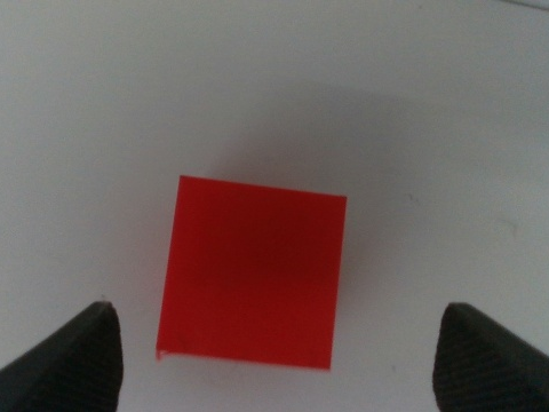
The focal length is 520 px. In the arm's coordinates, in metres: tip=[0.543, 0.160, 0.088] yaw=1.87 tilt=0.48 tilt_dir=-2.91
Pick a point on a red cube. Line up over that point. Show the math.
Red cube: at (251, 292)
Where the gripper would land: (268, 326)
Gap right in the picture: about -0.005 m
Gap up in the picture: about 0.010 m
Picture right, in the arm's axes = (cos(yaw), sin(yaw)) = (cos(1.87), sin(1.87)) = (-0.295, 0.956)
Picture up, in the arm's axes = (-sin(yaw), cos(yaw)) = (-0.956, -0.295)
Move = gap right * picture right + gap up * picture up = -0.005 * (-0.295, 0.956) + 0.010 * (-0.956, -0.295) = (-0.008, -0.008) m
New position = tip + move = (0.543, 0.160) + (-0.008, -0.008) = (0.535, 0.152) m
Length of the move = sqrt((-0.008)^2 + (-0.008)^2) = 0.011 m
Already lined up (within 0.02 m)? 0.011 < 0.02, so yes
